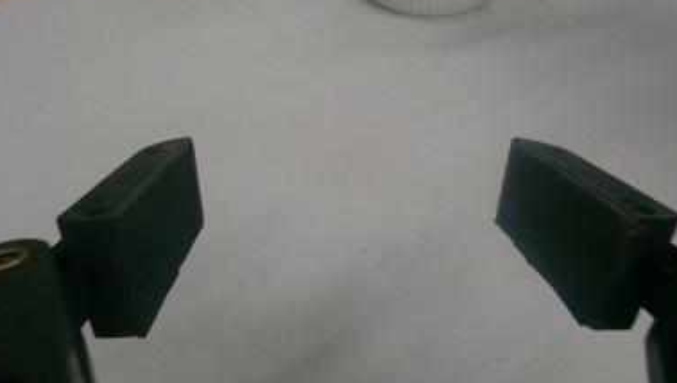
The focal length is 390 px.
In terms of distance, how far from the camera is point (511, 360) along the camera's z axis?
138 millimetres

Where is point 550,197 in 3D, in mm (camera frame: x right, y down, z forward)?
(48, 1, 88)

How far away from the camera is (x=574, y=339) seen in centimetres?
14.5

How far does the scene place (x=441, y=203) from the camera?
7.27 inches

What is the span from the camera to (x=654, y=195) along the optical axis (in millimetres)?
200

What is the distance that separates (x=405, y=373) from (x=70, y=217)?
11.1cm

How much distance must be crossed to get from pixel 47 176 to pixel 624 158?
0.297 m

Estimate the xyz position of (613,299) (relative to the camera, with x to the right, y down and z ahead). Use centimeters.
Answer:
(5.2, 2.1, 7.5)

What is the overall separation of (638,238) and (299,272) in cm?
11.1

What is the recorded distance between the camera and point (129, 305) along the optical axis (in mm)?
72

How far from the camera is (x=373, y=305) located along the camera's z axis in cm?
14.8

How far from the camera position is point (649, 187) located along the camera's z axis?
204 mm

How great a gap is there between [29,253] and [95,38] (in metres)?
0.250

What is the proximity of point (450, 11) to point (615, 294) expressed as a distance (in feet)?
0.977

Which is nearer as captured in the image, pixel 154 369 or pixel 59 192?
pixel 154 369

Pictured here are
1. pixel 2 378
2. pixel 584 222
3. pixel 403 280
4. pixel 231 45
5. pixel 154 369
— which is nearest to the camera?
pixel 2 378

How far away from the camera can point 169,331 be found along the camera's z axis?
0.441 ft

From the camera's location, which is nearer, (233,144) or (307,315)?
(307,315)

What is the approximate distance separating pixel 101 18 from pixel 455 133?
0.263 metres

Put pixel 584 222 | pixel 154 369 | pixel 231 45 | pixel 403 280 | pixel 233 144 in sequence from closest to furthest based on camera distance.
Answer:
1. pixel 584 222
2. pixel 154 369
3. pixel 403 280
4. pixel 233 144
5. pixel 231 45

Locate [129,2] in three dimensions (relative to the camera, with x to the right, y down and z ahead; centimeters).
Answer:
(-16.4, -14.9, 29.8)

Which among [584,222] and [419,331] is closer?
[584,222]

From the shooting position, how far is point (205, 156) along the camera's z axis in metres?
0.192
